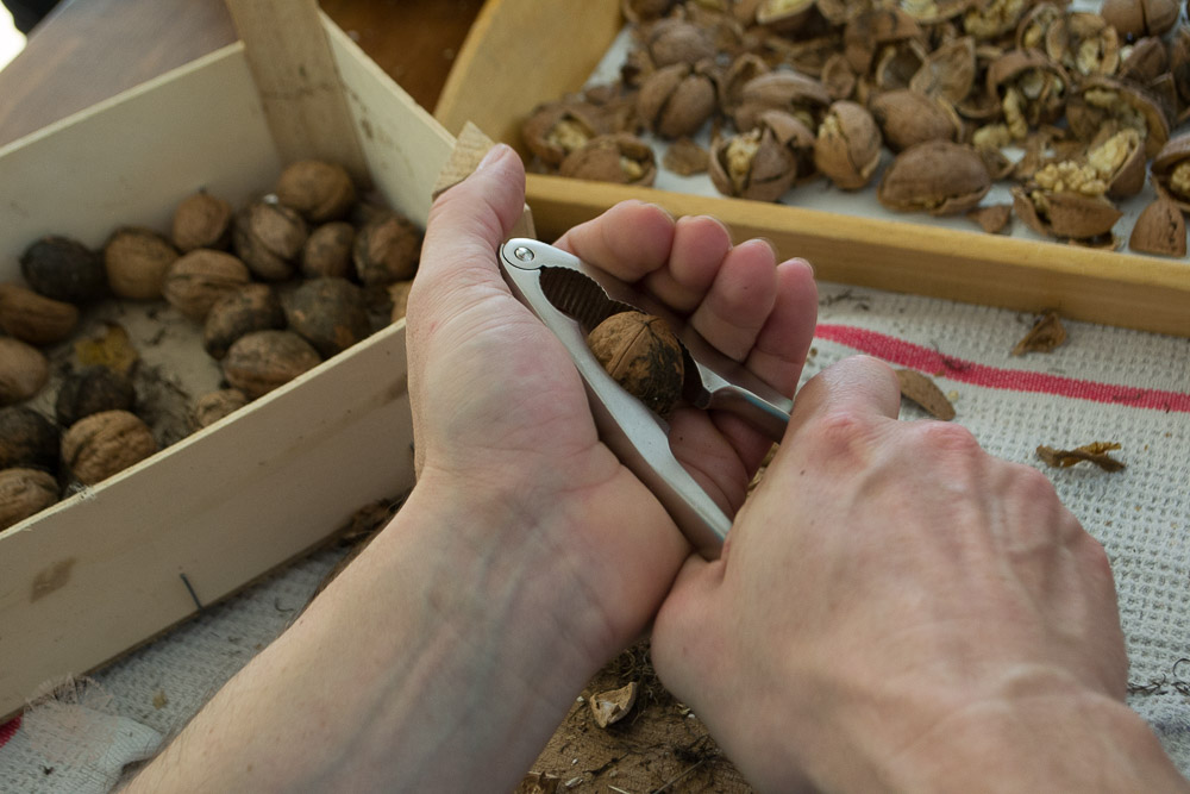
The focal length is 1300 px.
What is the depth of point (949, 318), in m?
0.50
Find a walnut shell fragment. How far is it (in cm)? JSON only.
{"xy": [935, 179], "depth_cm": 52.5}
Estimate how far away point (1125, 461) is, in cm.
44.7
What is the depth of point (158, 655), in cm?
44.9
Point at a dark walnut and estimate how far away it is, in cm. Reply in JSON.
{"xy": [642, 357], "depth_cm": 36.5}
